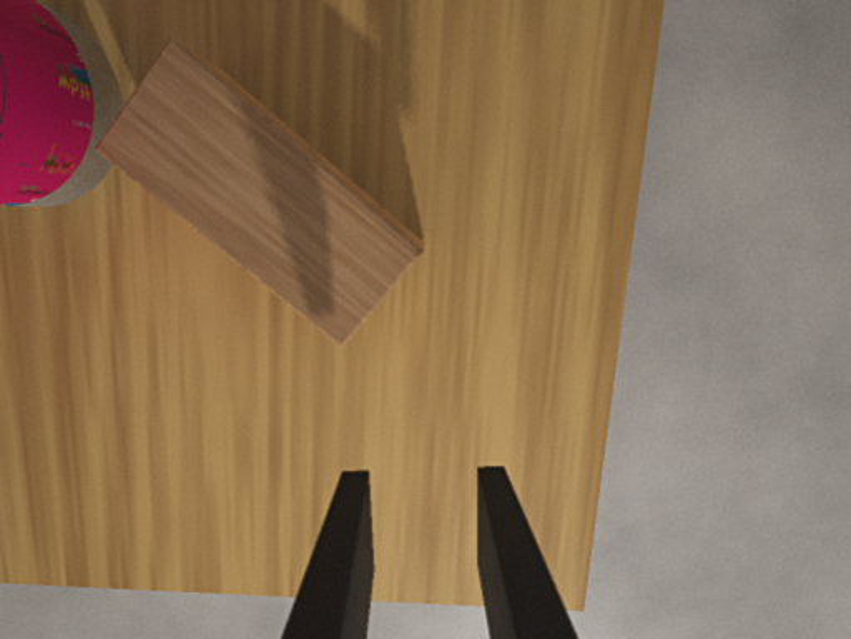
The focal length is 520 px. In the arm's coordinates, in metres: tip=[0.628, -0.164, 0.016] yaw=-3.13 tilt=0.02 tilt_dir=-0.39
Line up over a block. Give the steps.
Block: pixel (258, 192)
Where the gripper would land: (425, 400)
Gap right in the picture ≈ -0.040 m
Gap up in the picture ≈ 0.068 m
Picture right, in the arm's axes = (cos(yaw), sin(yaw)) = (cos(-3.13), sin(-3.13)) = (-1.000, -0.012)
Picture up, in the arm's axes = (-sin(yaw), cos(yaw)) = (0.012, -1.000)
Move = gap right * picture right + gap up * picture up = -0.040 * (-1.000, -0.012) + 0.068 * (0.012, -1.000) = (0.041, -0.068) m
Goal = tip + move = (0.628, -0.164) + (0.041, -0.068) = (0.669, -0.232) m
Distance to move = sqrt(0.041^2 + (-0.068)^2) = 0.079 m
Already lined up (within 0.02 m)? 0.079 >= 0.02, so no
